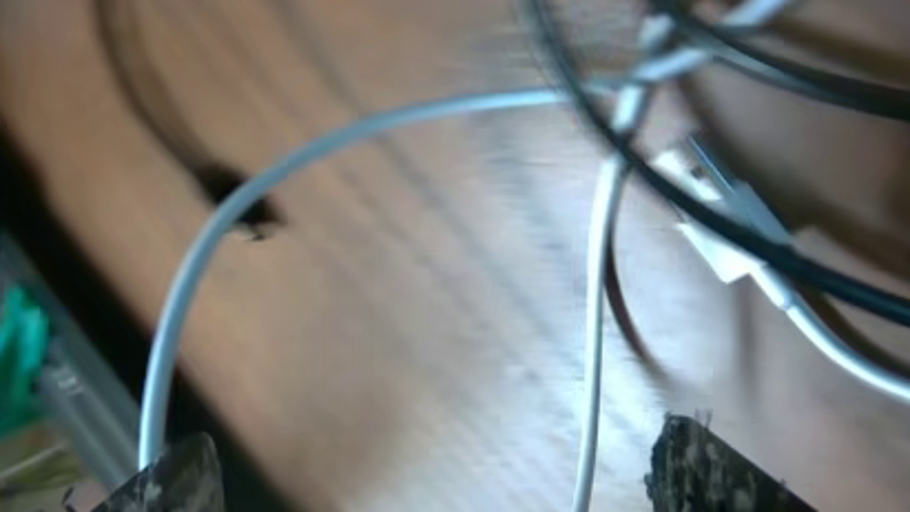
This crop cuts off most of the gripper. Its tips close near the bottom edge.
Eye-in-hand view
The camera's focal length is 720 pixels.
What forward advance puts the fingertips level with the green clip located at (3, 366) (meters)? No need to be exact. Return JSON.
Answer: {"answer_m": 0.16}
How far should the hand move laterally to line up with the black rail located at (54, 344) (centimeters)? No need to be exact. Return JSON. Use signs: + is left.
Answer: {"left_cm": 14}
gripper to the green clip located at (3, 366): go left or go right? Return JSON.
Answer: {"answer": "left"}
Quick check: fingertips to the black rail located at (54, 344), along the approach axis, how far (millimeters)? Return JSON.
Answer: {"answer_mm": 159}
